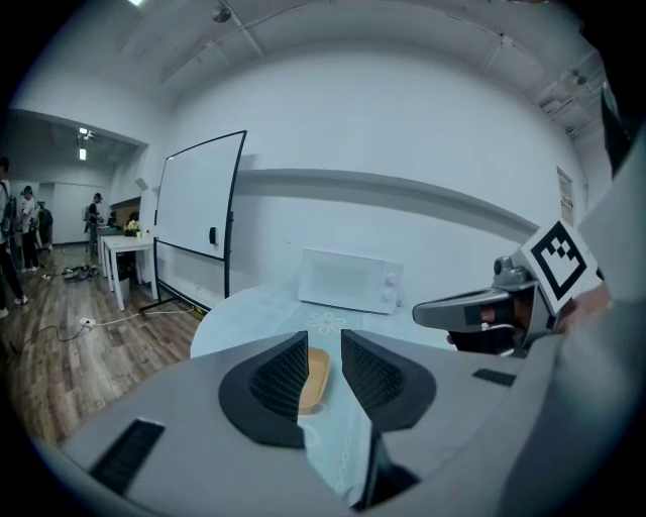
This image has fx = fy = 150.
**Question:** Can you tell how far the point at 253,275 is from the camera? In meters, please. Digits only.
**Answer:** 1.20

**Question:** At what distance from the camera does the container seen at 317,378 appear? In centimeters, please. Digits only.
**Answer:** 30

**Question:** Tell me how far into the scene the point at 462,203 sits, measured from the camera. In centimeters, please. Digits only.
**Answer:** 81

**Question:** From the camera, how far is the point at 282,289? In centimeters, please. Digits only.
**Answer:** 81

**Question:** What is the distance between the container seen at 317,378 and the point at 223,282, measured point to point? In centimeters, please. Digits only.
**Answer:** 134

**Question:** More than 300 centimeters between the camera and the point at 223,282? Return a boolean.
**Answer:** false

